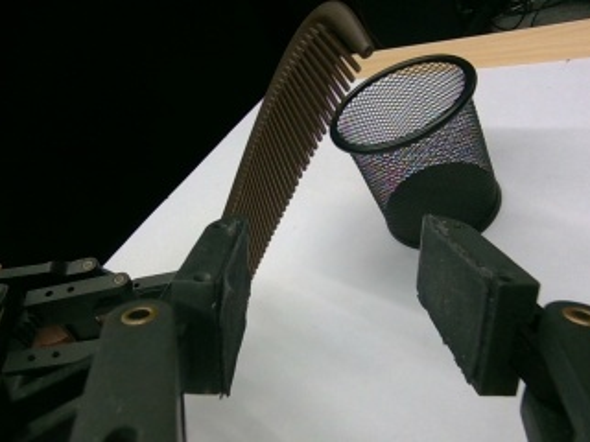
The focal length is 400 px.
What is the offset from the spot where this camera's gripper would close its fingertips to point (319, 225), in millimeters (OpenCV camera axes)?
(12, -2, 240)

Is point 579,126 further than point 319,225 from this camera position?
No

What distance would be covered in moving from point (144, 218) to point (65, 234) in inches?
9.20

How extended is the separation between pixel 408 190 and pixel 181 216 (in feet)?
1.061

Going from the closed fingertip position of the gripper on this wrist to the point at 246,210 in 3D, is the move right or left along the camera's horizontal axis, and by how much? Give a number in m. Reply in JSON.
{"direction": "left", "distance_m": 0.030}

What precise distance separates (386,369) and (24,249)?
1.136m

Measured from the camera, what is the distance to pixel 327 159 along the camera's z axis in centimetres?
41.5

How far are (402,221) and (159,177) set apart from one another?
1.153 metres

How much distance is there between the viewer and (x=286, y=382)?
26.5 centimetres

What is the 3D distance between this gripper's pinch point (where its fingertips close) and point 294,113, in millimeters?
52

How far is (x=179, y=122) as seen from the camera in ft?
4.286

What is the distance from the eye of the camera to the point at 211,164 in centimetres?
54.4

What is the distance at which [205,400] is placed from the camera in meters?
0.288

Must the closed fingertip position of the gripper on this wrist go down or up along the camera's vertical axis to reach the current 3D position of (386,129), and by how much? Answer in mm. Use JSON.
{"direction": "up", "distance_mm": 71}

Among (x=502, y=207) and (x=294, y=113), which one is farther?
(x=502, y=207)

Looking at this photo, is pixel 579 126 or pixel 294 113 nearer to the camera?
pixel 294 113

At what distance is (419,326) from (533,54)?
1.023 ft

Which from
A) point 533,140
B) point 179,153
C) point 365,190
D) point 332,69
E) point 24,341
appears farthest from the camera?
point 179,153

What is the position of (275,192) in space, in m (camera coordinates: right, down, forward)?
(-0.008, -0.011, 0.158)

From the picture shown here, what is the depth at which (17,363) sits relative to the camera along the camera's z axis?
0.173 meters

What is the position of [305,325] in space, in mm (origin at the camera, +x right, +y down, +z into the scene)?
(7, 75, 289)

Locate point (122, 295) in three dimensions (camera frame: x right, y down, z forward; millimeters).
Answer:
(-90, 39, 210)

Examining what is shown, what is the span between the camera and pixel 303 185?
405mm

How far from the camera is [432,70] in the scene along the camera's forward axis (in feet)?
0.832

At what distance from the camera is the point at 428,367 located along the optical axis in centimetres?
22.4

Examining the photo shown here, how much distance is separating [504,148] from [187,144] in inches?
46.39

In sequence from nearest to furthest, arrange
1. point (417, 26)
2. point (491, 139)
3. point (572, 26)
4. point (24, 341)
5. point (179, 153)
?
point (24, 341) → point (491, 139) → point (572, 26) → point (179, 153) → point (417, 26)
